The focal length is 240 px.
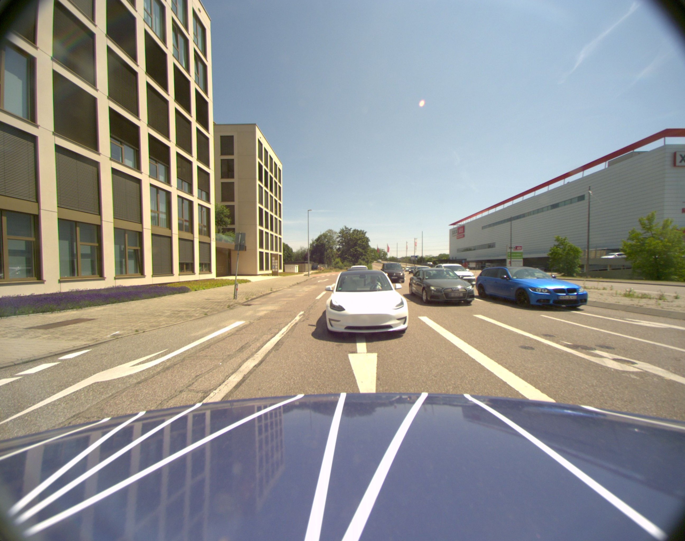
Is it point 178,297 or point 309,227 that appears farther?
point 309,227

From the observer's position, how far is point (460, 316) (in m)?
7.63

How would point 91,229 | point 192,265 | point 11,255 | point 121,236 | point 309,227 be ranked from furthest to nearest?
point 309,227 → point 192,265 → point 121,236 → point 91,229 → point 11,255

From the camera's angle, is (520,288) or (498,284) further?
(498,284)

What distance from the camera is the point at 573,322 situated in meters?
6.59

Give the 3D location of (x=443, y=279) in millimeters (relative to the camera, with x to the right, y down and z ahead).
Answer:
(4548, 267, 11025)

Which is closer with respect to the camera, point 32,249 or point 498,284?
point 498,284

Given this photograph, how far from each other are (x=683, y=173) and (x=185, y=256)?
305 ft

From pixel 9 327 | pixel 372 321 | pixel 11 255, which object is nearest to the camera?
pixel 372 321

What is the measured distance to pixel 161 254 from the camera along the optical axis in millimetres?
18101

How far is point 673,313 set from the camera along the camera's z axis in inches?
264

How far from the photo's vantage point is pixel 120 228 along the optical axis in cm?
1482

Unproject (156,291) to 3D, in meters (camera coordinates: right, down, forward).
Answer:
(-10.79, 1.06, 13.86)

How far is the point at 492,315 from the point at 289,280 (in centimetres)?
2363

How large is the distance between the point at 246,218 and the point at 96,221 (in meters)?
24.0

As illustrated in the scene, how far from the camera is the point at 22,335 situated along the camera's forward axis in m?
6.16

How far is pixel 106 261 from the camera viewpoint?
13.9 meters

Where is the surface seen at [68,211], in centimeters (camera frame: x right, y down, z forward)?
(-1389, -309, 1214)

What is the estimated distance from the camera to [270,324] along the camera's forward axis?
24.7 ft

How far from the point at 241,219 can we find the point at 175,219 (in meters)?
18.0

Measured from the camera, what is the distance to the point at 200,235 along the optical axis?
2249 cm

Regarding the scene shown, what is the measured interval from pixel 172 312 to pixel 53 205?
8.50 metres

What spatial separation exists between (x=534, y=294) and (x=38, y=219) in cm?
2060
